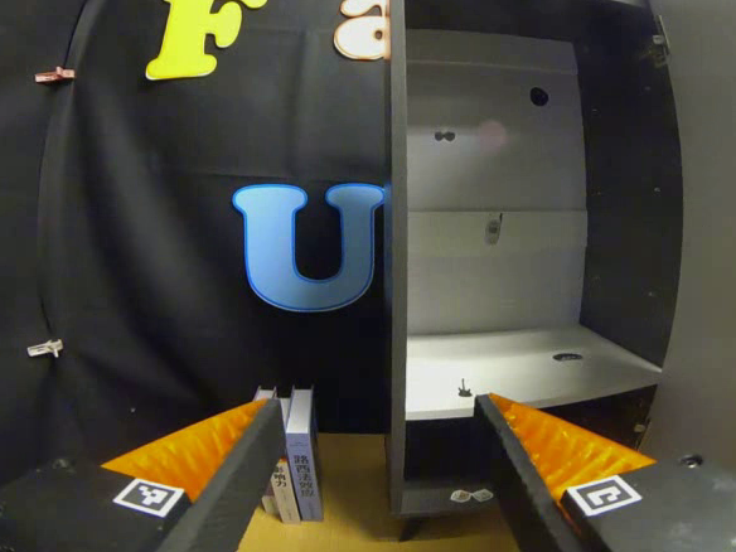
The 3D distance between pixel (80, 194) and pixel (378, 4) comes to 0.86 m.
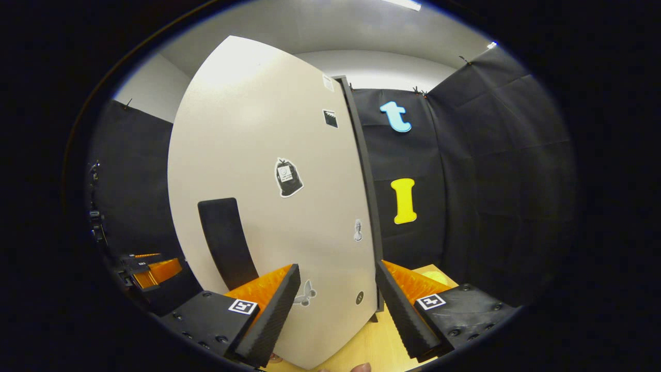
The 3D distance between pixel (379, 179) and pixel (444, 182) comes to 0.44 m.
